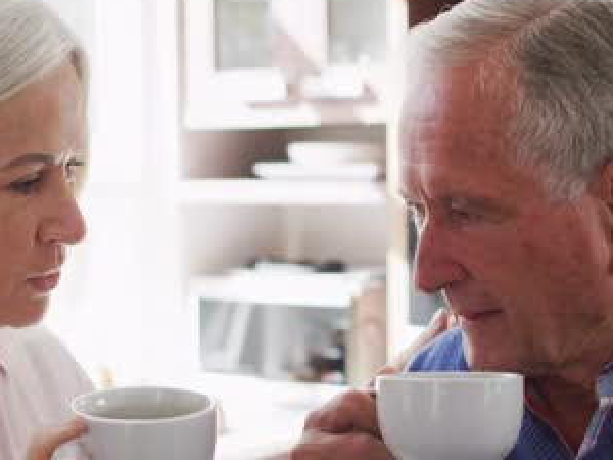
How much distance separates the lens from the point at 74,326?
12.5ft

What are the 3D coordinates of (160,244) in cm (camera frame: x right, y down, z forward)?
(-41, 4, 383)

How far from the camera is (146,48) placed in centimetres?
385

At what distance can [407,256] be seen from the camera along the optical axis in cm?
333

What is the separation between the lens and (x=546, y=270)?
1.25 meters

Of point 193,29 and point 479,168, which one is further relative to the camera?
point 193,29

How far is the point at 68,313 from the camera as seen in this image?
12.4ft

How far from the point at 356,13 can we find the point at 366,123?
38cm

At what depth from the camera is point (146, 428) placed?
105 cm

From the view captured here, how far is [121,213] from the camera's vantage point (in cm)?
386

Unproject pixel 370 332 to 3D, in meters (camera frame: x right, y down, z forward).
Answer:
(0.16, 0.26, 3.51)

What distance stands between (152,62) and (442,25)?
8.77 ft

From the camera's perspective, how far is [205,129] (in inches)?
149

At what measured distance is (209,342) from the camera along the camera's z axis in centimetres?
373

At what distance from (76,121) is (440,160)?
1.36 feet

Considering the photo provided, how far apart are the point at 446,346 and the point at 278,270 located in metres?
2.26

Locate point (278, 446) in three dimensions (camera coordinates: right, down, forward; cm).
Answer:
(-7, 54, 337)

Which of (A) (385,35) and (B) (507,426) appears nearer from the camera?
(B) (507,426)

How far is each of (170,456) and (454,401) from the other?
0.74 ft

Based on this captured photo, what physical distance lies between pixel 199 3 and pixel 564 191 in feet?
8.43
